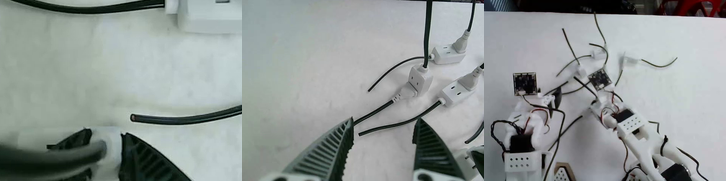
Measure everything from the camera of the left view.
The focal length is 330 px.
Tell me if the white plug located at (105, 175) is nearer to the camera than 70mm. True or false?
False.
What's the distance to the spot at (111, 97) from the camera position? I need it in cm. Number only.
15.8
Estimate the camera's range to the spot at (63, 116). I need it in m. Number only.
0.156
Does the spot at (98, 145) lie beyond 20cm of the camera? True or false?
False.
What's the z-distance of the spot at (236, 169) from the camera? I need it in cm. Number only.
15.3
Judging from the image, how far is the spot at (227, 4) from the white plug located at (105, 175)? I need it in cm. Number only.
9.5
